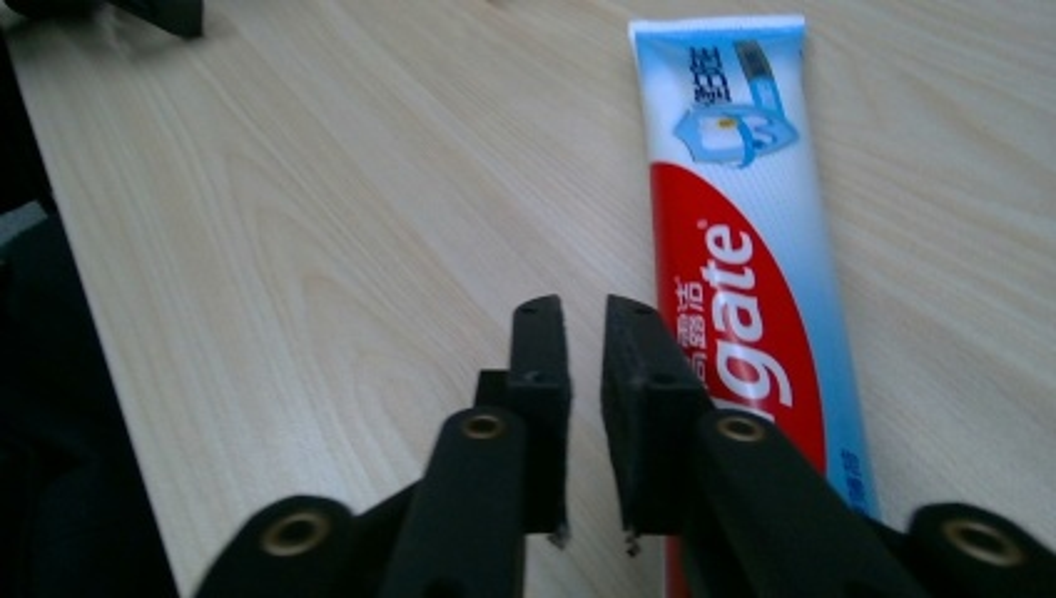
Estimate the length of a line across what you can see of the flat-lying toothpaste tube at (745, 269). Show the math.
Physical size ~ 4.2 cm
Endpoints: (657, 283), (830, 257)
Apparent size = sqrt((830 - 657)**2 + (283 - 257)**2) = 175 px
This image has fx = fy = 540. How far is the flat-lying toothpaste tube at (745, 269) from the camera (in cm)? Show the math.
Depth = focal length * physical size / apparent size = 540 * 4.2 / 175 = 13.0 cm
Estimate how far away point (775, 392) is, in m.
0.10
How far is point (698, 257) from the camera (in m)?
0.12
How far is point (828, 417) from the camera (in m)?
0.10
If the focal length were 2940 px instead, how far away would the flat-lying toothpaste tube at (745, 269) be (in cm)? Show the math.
Depth = focal length * physical size / apparent size = 2940 * 4.2 / 175 = 70.6 cm
